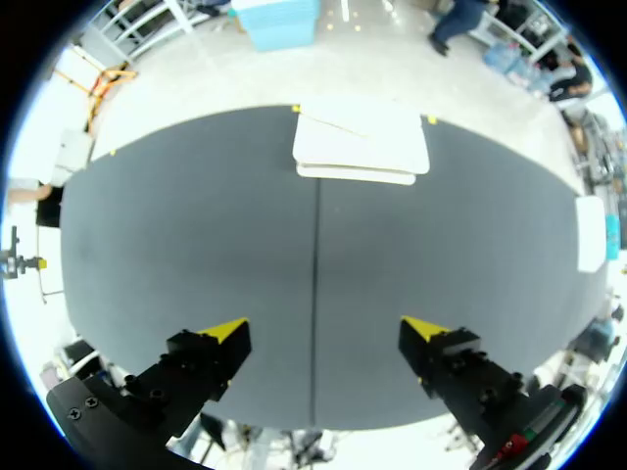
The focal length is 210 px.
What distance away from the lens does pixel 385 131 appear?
0.27 meters

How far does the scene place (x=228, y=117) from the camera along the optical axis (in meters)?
0.33

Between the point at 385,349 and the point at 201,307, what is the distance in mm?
345

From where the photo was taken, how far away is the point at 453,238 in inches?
12.83

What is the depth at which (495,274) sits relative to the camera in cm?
32.6

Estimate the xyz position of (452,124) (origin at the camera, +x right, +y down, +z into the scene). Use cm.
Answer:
(27.4, -25.1, 32.5)

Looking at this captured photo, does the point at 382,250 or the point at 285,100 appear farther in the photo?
the point at 285,100

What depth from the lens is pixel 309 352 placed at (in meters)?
0.33

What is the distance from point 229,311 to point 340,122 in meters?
0.35

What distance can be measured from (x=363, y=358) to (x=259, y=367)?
194mm

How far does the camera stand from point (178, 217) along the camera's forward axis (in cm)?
32.7

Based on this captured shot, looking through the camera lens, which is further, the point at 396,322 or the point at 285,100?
the point at 285,100

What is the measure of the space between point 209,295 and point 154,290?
0.15 m

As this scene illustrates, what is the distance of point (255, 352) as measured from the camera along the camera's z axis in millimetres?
326

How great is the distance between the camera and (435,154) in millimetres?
325

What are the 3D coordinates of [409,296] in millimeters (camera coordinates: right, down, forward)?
(149, 91, 326)

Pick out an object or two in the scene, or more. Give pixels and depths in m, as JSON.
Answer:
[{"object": "bag", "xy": [362, 147], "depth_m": 0.265}]

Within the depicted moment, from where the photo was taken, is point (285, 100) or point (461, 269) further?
point (285, 100)
